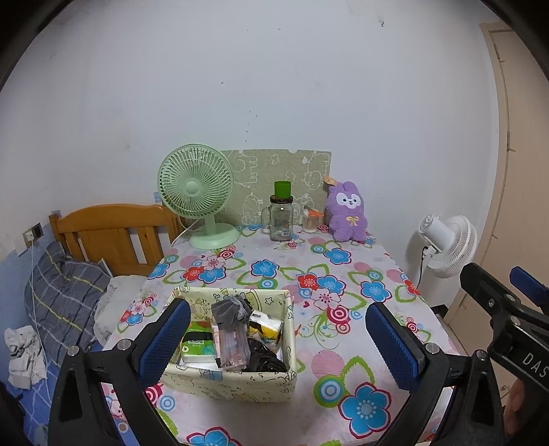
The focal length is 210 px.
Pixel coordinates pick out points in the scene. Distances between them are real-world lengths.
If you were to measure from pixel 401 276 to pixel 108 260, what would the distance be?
1249 mm

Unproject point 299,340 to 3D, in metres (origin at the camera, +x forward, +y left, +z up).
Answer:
(0.350, -0.042, -0.182)

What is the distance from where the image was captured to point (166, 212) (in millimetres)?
734

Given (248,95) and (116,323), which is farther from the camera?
(248,95)

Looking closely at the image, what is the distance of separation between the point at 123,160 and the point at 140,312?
2.131 feet

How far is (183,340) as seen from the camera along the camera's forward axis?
27.0 centimetres

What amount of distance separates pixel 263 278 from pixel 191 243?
303 millimetres

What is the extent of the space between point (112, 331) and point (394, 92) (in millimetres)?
1261

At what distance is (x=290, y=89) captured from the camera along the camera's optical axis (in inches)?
23.38

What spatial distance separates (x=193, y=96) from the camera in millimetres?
581

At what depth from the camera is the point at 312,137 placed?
2.217 ft

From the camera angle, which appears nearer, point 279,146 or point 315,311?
point 315,311

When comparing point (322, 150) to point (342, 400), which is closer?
point (342, 400)

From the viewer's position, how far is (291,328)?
0.262m

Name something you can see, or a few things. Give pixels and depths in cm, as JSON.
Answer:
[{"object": "white floor fan", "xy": [446, 245], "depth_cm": 66.4}, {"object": "grey sock", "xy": [231, 310], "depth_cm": 28.9}, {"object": "counter", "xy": [343, 364], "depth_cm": 29.9}, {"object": "green cap", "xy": [282, 190], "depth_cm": 63.1}, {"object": "green desk fan", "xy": [199, 196], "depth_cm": 52.7}, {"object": "purple plush rabbit", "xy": [347, 213], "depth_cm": 67.5}]

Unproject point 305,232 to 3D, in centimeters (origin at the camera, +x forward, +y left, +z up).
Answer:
(75.6, -10.2, 2.8)

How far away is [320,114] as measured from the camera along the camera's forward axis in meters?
0.638

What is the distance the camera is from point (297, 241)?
692 millimetres
